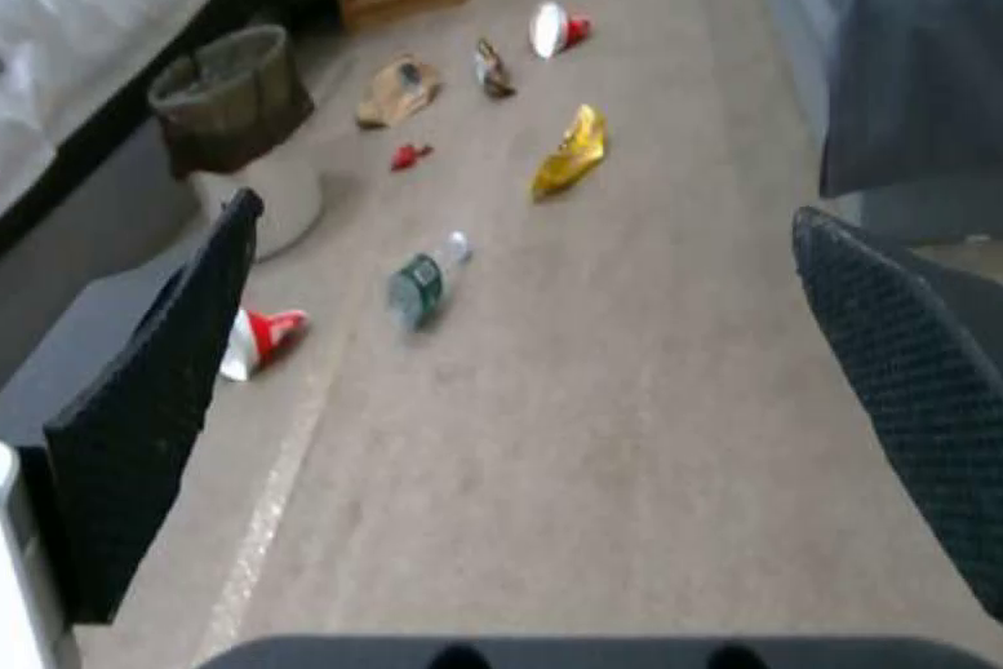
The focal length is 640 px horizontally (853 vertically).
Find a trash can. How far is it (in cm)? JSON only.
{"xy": [227, 100], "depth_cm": 101.9}
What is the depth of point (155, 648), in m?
0.647
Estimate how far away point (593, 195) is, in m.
1.015
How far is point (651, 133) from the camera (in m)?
1.105
